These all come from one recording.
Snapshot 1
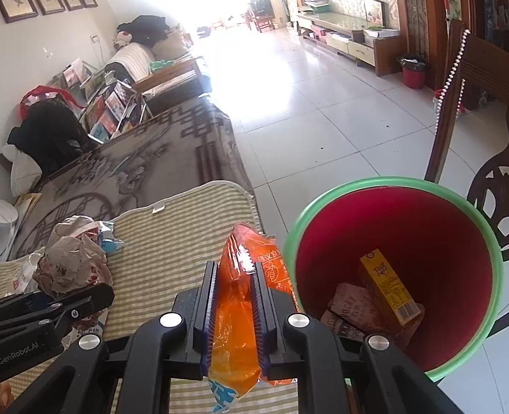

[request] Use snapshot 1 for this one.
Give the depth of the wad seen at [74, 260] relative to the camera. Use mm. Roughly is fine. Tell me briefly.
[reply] Maybe 150mm.
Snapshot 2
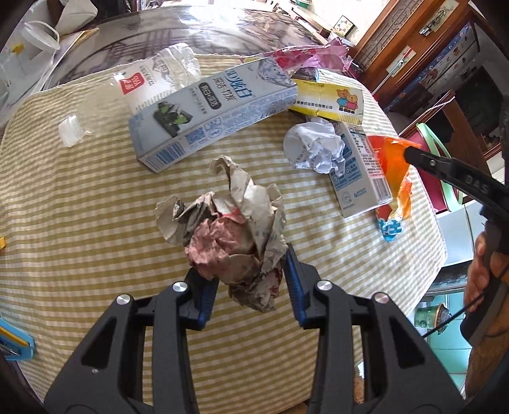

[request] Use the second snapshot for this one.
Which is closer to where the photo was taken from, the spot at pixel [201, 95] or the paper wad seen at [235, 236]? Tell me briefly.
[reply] The paper wad seen at [235, 236], I think.
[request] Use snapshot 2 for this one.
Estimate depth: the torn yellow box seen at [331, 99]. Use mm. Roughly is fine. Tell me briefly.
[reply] About 175mm.
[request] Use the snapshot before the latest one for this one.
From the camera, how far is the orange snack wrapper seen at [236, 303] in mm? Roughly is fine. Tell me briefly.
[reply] That's 113mm.
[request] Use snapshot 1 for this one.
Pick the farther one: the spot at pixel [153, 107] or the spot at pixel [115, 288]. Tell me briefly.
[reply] The spot at pixel [153, 107] sits farther back.
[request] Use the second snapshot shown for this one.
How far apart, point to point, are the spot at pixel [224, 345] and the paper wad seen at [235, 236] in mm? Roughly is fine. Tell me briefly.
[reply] ~120mm
